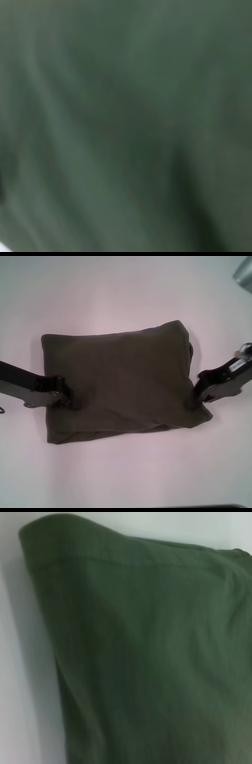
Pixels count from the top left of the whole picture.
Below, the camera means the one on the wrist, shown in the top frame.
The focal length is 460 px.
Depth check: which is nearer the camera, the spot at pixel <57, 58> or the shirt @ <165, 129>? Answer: the shirt @ <165, 129>
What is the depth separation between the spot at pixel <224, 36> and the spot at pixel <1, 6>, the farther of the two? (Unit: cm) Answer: ~10.3 cm
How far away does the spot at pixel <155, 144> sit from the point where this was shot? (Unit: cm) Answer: ~23.9 cm
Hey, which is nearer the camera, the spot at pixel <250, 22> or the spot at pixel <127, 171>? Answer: the spot at pixel <250, 22>
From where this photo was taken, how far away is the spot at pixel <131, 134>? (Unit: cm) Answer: ~24.7 cm
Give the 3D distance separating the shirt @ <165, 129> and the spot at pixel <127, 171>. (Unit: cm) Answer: ~3.2 cm
